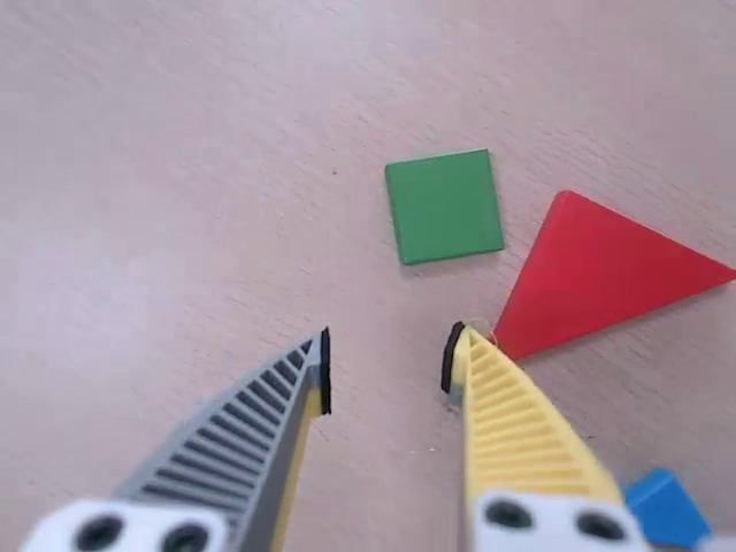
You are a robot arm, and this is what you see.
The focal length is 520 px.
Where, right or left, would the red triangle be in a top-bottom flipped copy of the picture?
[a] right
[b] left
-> a
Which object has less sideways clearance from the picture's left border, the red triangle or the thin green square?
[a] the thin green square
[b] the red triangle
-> a
